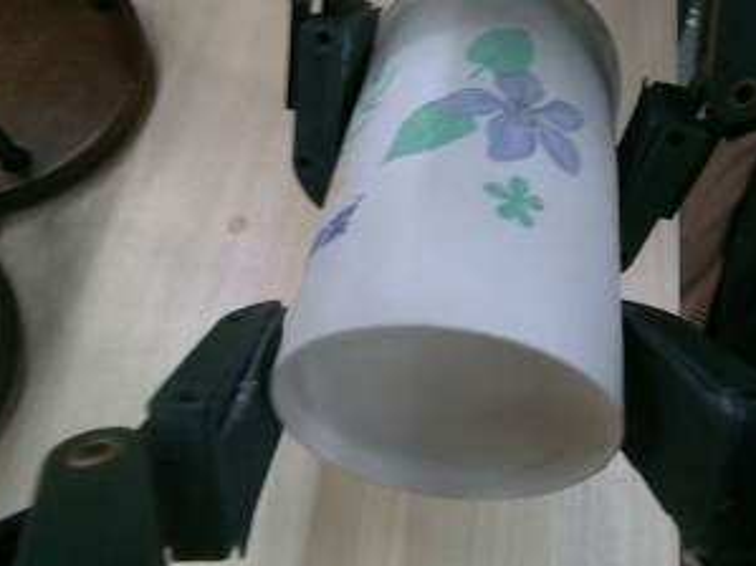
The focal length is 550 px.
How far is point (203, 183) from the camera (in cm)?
17.7
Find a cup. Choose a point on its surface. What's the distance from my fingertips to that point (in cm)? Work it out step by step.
Where the fingertips would meet: pixel (439, 339), depth ≈ 11.4 cm
Cup: pixel (448, 367), depth ≈ 6.3 cm
Forward = object depth - fingertip depth = 6.3 - 11.4 = -5.1 cm
Right of the fingertips ≈ -0.3 cm
Down from the fingertips ≈ 0.0 cm
Total distance = √(forward² + right² + down²) = √((-5.1)² + (-0.3)² + 0.0²) = 5.1 cm
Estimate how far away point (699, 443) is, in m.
0.066
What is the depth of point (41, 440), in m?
0.146
